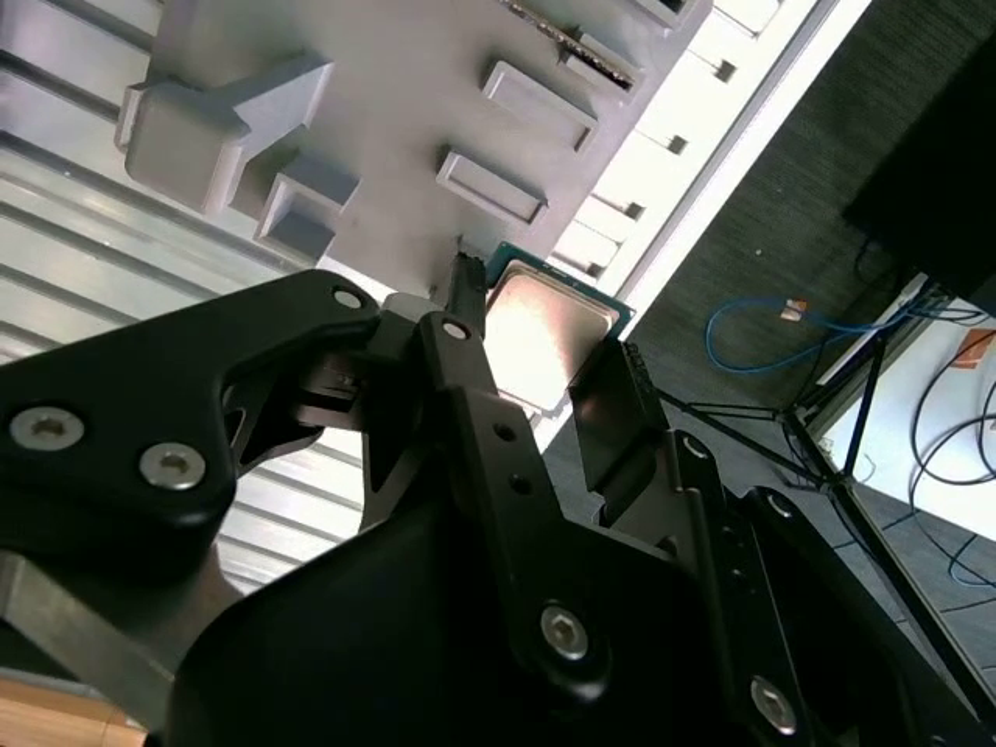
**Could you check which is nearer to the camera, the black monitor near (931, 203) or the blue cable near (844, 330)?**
the black monitor

